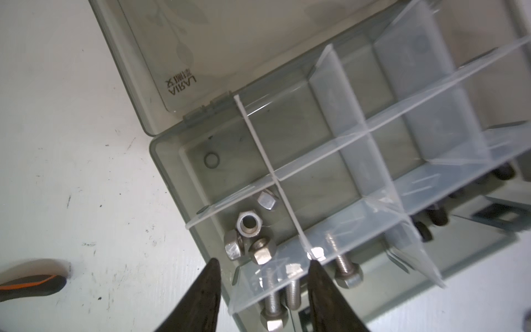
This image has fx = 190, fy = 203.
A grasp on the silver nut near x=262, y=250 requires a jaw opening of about 2.4 cm.
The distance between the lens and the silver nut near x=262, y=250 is 16.4 cm.
